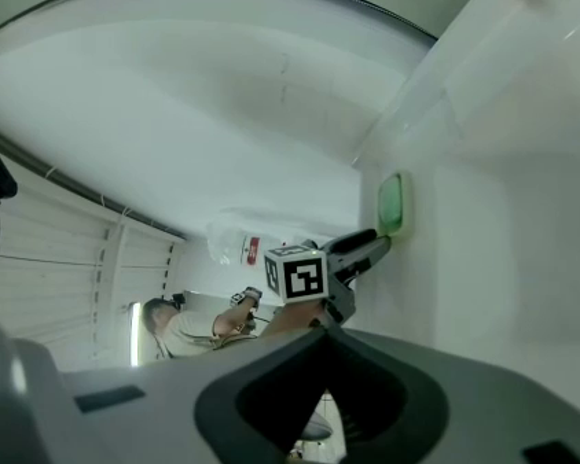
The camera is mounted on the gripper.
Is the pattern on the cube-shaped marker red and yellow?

No, the pattern on the cube-shaped marker is black and white.

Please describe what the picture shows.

The picture shows a sideways view past a gripper toward a pale green item against a smooth white surface, with a patterned cube, a clear plastic object with a red label and a person in the background.

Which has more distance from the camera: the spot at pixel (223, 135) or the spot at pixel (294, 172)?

the spot at pixel (294, 172)

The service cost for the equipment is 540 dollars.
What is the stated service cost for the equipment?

540 dollars

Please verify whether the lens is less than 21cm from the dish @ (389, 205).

no

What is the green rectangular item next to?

The green rectangular item is next to the tip of a dark gripper finger.

